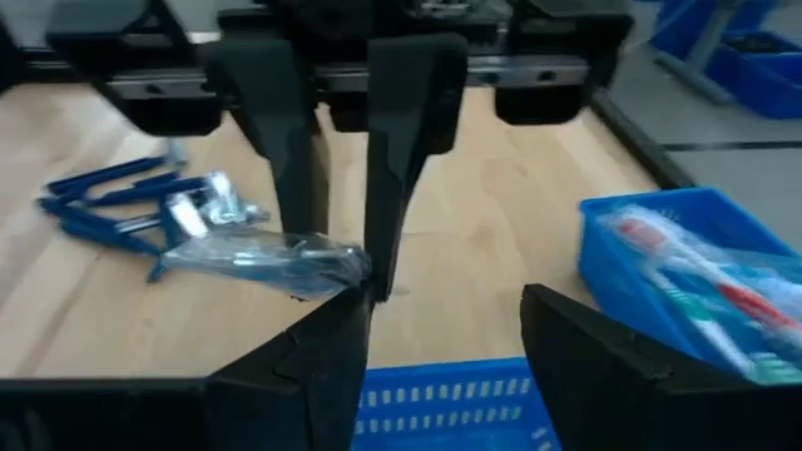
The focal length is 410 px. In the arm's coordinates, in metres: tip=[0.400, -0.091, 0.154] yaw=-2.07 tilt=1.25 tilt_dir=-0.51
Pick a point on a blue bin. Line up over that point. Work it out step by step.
Blue bin: at (466, 406)
Spot straight below the gripper: below the image
Offset right in the image ≈ 0.024 m
Offset up in the image ≈ 0.031 m
Image right, in the arm's axes = (cos(yaw), sin(yaw)) = (cos(-2.07), sin(-2.07)) = (-0.479, -0.878)
Image up, in the arm's axes = (-sin(yaw), cos(yaw)) = (0.878, -0.479)
Move = offset right × image right + offset up × image up = 0.024 × (-0.479, -0.878) + 0.031 × (0.878, -0.479) = (0.016, -0.036) m
New position = tip + move = (0.400, -0.091) + (0.016, -0.036) = (0.416, -0.127) m
Length of the move = √(0.016² + (-0.036)²) = 0.039 m
Lined up to begin with (within 0.02 m)? 0.039 ≥ 0.02, so no
